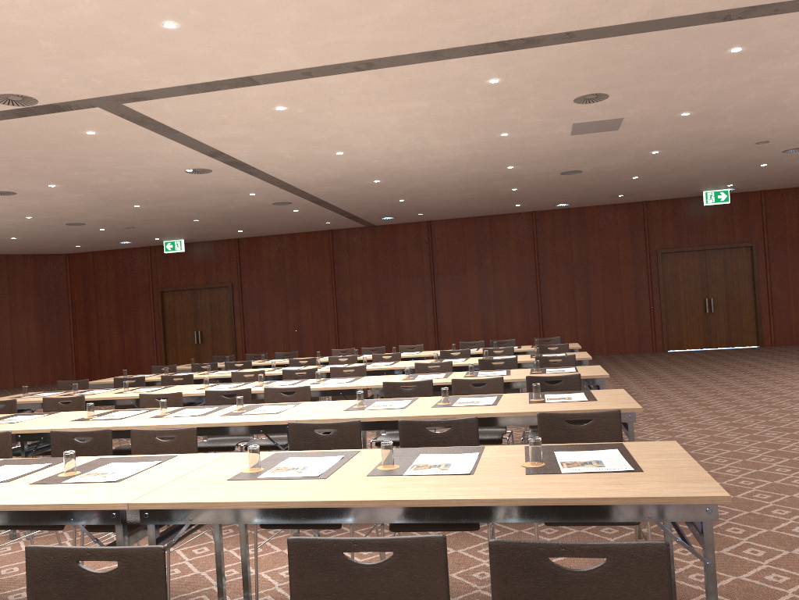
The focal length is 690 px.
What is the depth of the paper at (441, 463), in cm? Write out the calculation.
Opposite edges: (411, 465), (475, 463)
True size ≈ 28.9 cm
Size in pixels = √((475 − 411)² + (465 − 463)²) = 64 px
Depth = focal length × true size / size in pixels = 690 × 28.9 / 64 = 311.6 cm
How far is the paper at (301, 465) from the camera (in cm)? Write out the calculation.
Opposite edges: (258, 477), (343, 456)
True size ≈ 40.9 cm
Size in pixels = √((343 − 258)² + (477 − 456)²) = 88 px
Depth = focal length × true size / size in pixels = 690 × 40.9 / 88 = 320.7 cm
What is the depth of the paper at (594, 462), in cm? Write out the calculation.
Opposite edges: (557, 462), (625, 459)
True size ≈ 29.2 cm
Size in pixels = √((625 − 557)² + (462 − 459)²) = 68 px
Depth = focal length × true size / size in pixels = 690 × 29.2 / 68 = 296.3 cm
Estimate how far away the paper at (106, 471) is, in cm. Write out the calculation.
Opposite edges: (63, 481), (160, 462)
True size ≈ 48.6 cm
Size in pixels = √((160 − 63)² + (481 − 462)²) = 99 px
Depth = focal length × true size / size in pixels = 690 × 48.6 / 99 = 338.7 cm
